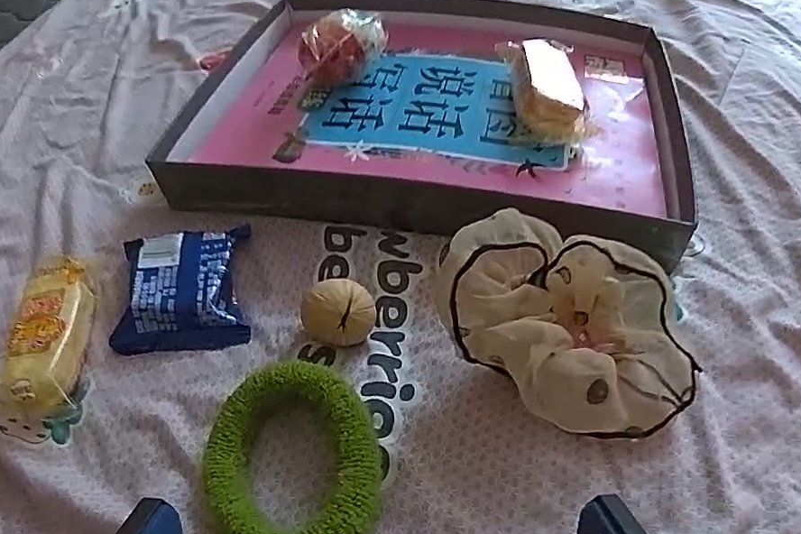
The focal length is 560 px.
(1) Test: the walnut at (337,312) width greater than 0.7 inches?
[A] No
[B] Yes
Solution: [B] Yes
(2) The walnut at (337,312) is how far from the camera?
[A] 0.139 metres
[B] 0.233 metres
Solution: [B] 0.233 metres
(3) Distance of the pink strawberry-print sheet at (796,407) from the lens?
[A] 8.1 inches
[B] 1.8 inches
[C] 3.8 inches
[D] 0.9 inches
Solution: [A] 8.1 inches
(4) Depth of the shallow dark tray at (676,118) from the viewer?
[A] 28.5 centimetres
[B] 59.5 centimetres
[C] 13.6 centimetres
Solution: [A] 28.5 centimetres
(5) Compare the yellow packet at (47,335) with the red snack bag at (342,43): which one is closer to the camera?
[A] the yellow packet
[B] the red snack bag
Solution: [A] the yellow packet
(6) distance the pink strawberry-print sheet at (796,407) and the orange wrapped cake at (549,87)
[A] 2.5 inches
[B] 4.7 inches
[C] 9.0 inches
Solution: [C] 9.0 inches
